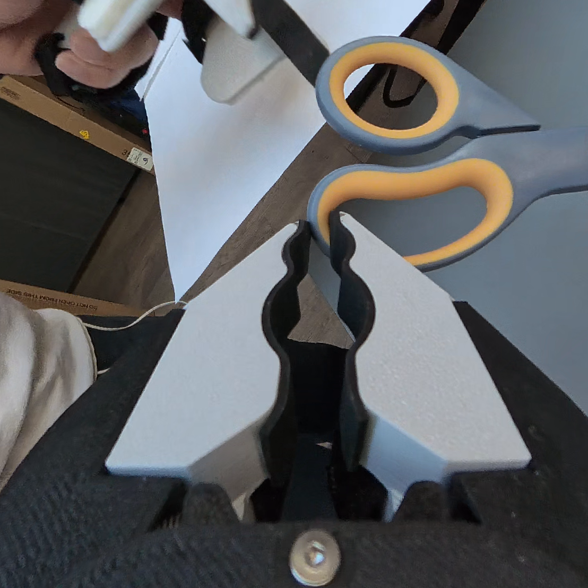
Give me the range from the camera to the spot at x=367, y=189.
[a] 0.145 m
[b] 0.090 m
a
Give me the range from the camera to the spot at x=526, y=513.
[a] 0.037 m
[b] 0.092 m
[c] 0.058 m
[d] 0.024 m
c
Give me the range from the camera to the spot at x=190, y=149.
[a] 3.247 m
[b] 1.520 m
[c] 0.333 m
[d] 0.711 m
c
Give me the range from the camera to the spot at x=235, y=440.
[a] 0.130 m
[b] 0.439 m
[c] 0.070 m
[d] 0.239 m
c
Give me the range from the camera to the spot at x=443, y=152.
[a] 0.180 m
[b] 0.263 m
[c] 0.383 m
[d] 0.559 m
b
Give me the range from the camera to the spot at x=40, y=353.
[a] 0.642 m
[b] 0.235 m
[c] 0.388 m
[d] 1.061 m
c
